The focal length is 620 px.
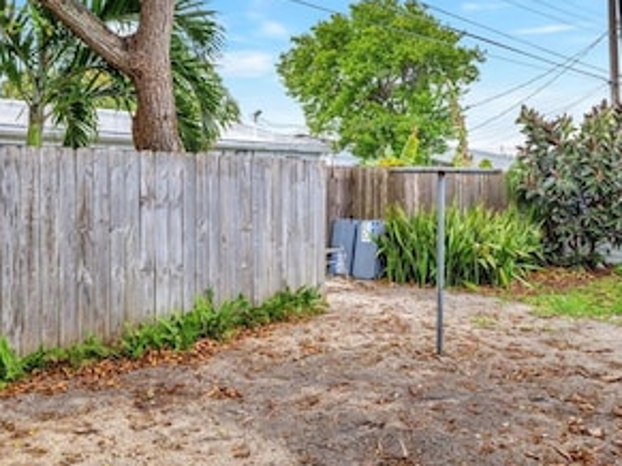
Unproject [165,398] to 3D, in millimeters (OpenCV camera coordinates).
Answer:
(-902, 1015, 3918)

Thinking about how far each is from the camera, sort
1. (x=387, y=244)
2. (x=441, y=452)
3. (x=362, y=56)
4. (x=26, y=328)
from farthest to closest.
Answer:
1. (x=362, y=56)
2. (x=387, y=244)
3. (x=26, y=328)
4. (x=441, y=452)

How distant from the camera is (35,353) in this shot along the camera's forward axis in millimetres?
4392

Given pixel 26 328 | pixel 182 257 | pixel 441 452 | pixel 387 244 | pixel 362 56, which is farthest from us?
pixel 362 56

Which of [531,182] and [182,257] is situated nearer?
[182,257]

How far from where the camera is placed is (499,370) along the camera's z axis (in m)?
4.65

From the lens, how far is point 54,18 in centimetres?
542

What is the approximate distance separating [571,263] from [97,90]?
777 centimetres

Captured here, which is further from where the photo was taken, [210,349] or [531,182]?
[531,182]

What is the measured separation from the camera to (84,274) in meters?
4.66

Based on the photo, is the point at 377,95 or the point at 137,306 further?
the point at 377,95

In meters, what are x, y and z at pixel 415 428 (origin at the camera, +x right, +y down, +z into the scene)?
(0.57, 1.06, 3.49)

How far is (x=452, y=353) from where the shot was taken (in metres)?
5.10

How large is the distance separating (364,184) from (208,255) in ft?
16.8

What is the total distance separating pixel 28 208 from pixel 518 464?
3480 mm

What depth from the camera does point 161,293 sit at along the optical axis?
5182 mm

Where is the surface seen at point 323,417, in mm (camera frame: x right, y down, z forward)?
(70, 1047, 3638)

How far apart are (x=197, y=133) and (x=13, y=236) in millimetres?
2399

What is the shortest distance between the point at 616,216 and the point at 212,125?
6768 mm

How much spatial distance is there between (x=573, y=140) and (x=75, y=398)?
868cm

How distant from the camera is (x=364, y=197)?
1028 cm

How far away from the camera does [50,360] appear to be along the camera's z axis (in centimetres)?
442

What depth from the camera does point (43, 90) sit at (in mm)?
5644
